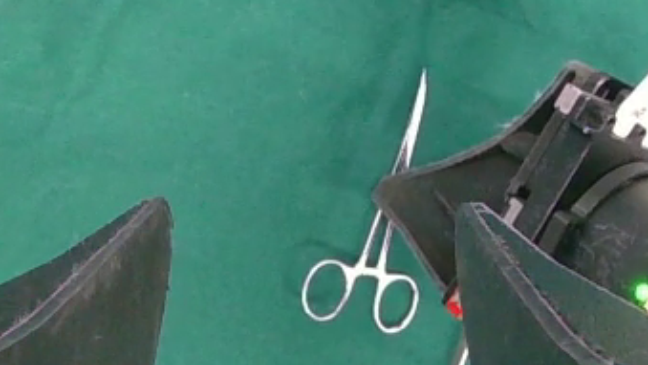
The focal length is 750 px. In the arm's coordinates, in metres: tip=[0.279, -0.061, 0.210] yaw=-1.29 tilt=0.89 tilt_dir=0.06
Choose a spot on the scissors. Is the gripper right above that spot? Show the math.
Scissors: at (360, 268)
Going straight down, the gripper lands at: (220, 160)
Error right in the picture ≈ 0.065 m
Error up in the picture ≈ -0.052 m
Picture right, in the arm's axes = (cos(yaw), sin(yaw)) = (cos(-1.29), sin(-1.29)) = (0.277, -0.961)
Picture up, in the arm's axes = (-sin(yaw), cos(yaw)) = (0.961, 0.277)
Move = error right × picture right + error up × picture up = 0.065 × (0.277, -0.961) + (-0.052) × (0.961, 0.277) = (-0.032, -0.077) m
Target = tip + move = (0.279, -0.061) + (-0.032, -0.077) = (0.247, -0.138) m
Distance to move = √((-0.032)² + (-0.077)²) = 0.083 m
Lined up (within 0.02 m)? 0.083 ≥ 0.02, so no
